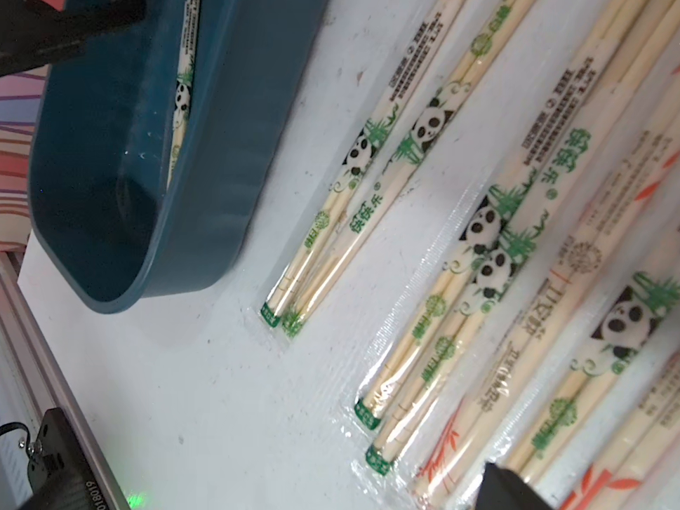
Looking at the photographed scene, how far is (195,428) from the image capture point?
273mm

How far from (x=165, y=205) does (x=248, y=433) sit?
0.122 meters

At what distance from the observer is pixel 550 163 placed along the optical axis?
0.171 m

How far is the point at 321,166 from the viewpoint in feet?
0.757

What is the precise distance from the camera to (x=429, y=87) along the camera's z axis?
201 mm

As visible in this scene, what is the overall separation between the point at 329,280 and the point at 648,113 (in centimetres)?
13.3

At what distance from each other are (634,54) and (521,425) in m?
0.119

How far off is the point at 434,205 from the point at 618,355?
7.8cm

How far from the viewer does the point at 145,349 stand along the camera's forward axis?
1.006ft

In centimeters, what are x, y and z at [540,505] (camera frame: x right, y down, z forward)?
(3.6, 4.2, 9.3)

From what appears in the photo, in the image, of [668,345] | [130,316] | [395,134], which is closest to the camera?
[668,345]

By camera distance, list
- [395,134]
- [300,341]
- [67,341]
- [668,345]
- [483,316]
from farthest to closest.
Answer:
[67,341] → [300,341] → [395,134] → [483,316] → [668,345]

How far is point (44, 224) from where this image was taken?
278mm

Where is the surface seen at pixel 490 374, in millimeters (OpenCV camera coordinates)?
(52, 39, 177)

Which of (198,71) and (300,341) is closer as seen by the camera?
(300,341)

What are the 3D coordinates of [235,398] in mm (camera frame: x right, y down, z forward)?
(-58, 73, 256)

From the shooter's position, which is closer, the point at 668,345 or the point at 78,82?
the point at 668,345

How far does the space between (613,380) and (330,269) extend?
0.378 ft

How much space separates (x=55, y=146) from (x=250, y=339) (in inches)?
7.29

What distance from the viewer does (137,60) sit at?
313 millimetres

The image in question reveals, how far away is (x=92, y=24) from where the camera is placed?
195 mm

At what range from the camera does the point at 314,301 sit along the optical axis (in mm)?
229

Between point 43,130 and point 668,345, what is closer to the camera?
point 668,345
